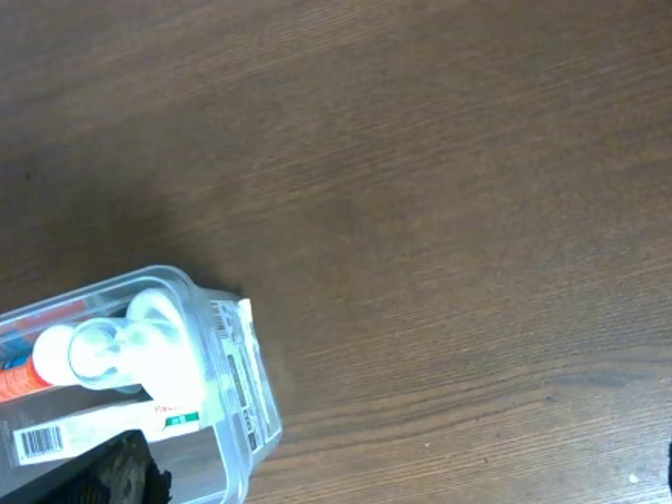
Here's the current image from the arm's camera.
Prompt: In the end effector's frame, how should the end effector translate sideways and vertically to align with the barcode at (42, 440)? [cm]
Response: left 21.6, down 14.7

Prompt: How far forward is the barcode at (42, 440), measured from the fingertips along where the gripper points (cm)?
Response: 16.2

